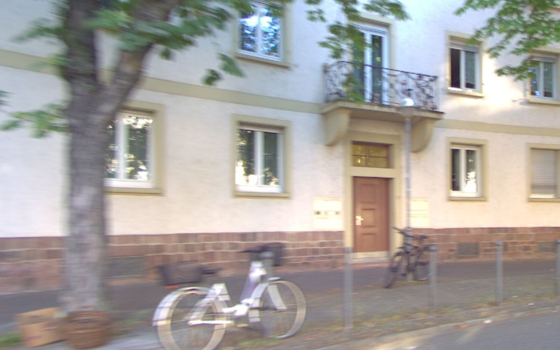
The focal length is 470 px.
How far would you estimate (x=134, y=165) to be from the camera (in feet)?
34.0

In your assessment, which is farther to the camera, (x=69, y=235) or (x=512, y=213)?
(x=512, y=213)

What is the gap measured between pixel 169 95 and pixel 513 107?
10.1m

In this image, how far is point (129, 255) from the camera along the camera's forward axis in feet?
31.4

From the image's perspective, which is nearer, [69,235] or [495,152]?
[69,235]

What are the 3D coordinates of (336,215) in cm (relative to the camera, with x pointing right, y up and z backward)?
(143, -98, -1185)

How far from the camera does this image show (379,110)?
1167 cm

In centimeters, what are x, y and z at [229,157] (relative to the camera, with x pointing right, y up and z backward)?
(-110, 37, -1076)

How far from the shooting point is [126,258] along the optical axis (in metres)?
9.53

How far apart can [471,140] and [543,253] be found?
4.17 metres

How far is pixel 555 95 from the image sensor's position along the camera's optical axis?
14.5 metres

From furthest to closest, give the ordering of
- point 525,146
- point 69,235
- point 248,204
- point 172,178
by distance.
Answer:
point 525,146
point 248,204
point 172,178
point 69,235

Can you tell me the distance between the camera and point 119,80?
19.5 feet

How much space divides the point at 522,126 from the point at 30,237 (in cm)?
1312

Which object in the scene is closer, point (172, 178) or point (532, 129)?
point (172, 178)

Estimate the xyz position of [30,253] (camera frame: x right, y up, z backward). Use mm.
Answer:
(-4275, -1328, -8675)

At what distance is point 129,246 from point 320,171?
4733mm

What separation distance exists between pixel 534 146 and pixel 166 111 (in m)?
11.1

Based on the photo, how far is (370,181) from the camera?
496 inches

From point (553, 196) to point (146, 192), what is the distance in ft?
39.1

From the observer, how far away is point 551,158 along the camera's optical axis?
14300 millimetres

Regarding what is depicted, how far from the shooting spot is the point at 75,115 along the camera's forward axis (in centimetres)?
598

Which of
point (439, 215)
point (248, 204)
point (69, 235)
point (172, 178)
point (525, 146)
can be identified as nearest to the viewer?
point (69, 235)
